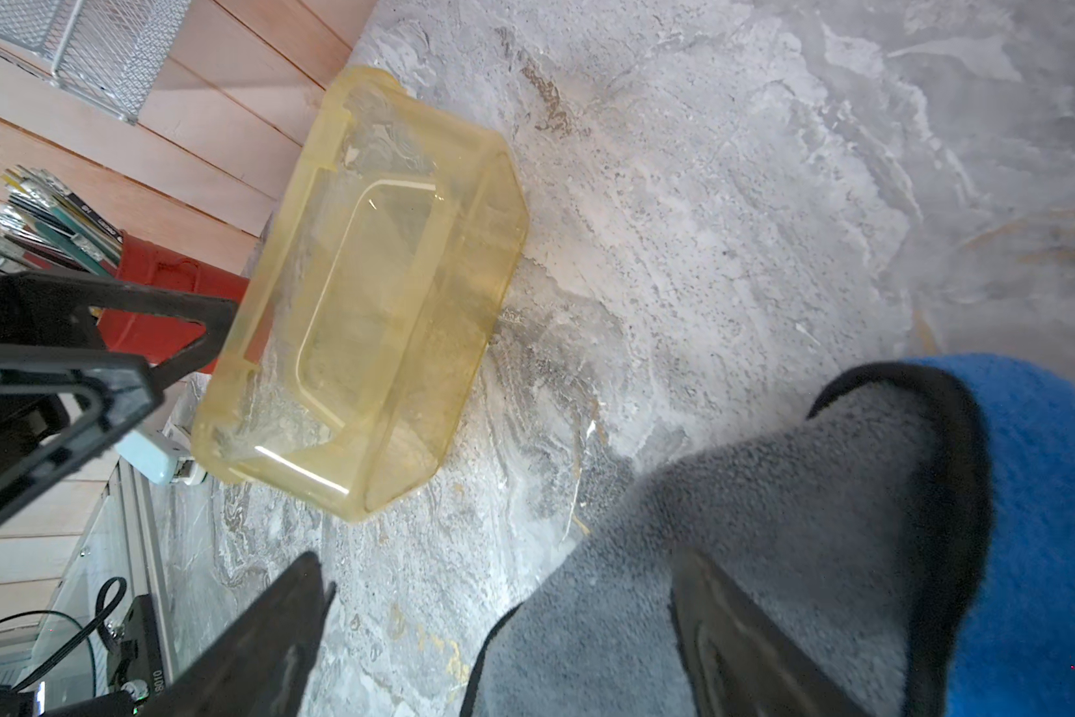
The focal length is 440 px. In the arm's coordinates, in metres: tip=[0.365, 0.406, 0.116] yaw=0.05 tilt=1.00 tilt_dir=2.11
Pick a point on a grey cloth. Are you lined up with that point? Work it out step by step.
Grey cloth: pixel (795, 505)
Spot straight below the gripper: (602, 558)
Error right in the image ≈ 0.053 m
Error up in the image ≈ 0.013 m
Image right, in the arm's axes = (cos(yaw), sin(yaw)) = (cos(0.05), sin(0.05)) = (0.999, 0.050)
Image up, in the arm's axes = (-sin(yaw), cos(yaw)) = (-0.050, 0.999)
Move = error right · image right + error up · image up = 0.053 · (0.999, 0.050) + 0.013 · (-0.050, 0.999) = (0.052, 0.016) m
Goal = tip + move = (0.365, 0.406) + (0.052, 0.016) = (0.417, 0.422) m
Distance to move = √(0.052² + 0.016²) = 0.054 m
Lined up (within 0.02 m)? 0.054 ≥ 0.02, so no
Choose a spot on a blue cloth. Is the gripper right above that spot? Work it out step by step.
Blue cloth: pixel (1020, 637)
Spot straight below the gripper: (602, 558)
Error right in the image ≈ 0.088 m
Error up in the image ≈ -0.010 m
Image right, in the arm's axes = (cos(yaw), sin(yaw)) = (cos(0.05), sin(0.05)) = (0.999, 0.050)
Image up, in the arm's axes = (-sin(yaw), cos(yaw)) = (-0.050, 0.999)
Move = error right · image right + error up · image up = 0.088 · (0.999, 0.050) + (-0.010) · (-0.050, 0.999) = (0.088, -0.006) m
Goal = tip + move = (0.365, 0.406) + (0.088, -0.006) = (0.453, 0.400) m
Distance to move = √(0.088² + (-0.006)²) = 0.088 m
Lined up (within 0.02 m)? 0.088 ≥ 0.02, so no
